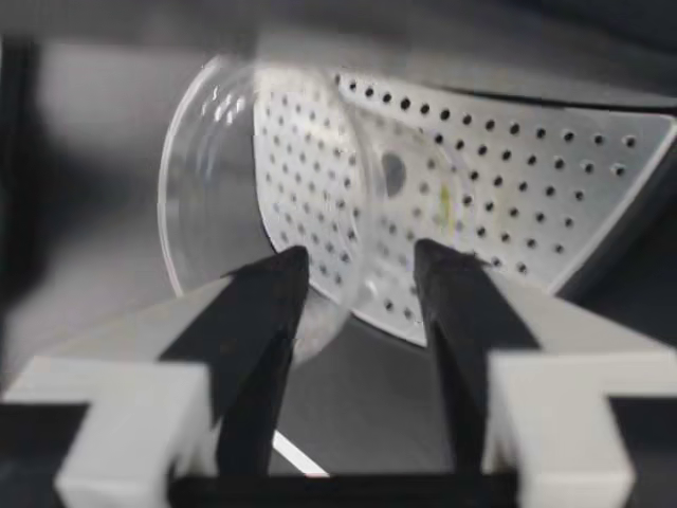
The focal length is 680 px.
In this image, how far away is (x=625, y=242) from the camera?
0.207 m

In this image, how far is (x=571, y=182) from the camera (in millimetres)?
202

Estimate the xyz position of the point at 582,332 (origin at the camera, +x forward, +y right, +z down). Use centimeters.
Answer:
(7.0, 2.6, 0.7)

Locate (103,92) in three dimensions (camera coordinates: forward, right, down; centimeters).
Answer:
(45.9, -15.8, -11.7)

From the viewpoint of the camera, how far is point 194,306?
83 mm

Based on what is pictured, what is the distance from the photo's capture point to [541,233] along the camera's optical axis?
211 mm

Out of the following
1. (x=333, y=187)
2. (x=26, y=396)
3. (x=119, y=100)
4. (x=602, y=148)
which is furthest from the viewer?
(x=119, y=100)

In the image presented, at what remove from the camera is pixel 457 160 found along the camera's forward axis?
0.753 ft

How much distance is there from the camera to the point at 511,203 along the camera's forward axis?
217mm

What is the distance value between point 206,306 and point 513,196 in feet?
0.504

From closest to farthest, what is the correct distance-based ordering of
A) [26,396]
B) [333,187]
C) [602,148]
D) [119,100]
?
[26,396]
[602,148]
[333,187]
[119,100]

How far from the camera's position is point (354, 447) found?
31.3 centimetres

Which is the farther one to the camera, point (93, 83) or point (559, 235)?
point (93, 83)

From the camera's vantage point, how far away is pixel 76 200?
49.4cm

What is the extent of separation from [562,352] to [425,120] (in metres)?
0.182

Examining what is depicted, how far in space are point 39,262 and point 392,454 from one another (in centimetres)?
37.0

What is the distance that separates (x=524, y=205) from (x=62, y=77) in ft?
1.338

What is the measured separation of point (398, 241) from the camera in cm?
25.0

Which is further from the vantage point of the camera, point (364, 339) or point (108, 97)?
point (108, 97)

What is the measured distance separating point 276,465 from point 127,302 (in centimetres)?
16.5

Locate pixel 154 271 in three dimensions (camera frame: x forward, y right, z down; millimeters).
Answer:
(421, -113, 5)

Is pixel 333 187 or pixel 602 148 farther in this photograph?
pixel 333 187

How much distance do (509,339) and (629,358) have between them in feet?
0.038
